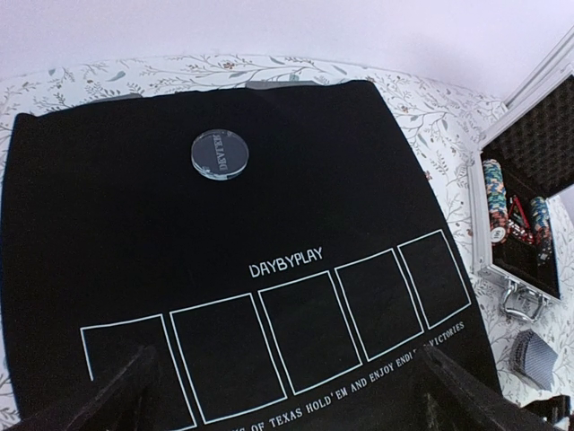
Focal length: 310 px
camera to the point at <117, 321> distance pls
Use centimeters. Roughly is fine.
Roughly 21 cm from the viewpoint.
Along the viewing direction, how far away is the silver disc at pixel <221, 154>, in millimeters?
Looks like 305 mm.
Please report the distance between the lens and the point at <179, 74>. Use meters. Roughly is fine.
Looks like 0.35 m.
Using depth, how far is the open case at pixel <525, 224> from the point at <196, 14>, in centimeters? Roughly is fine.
Around 59 cm.
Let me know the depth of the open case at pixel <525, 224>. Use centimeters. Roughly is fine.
40 cm.
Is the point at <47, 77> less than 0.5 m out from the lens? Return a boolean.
True
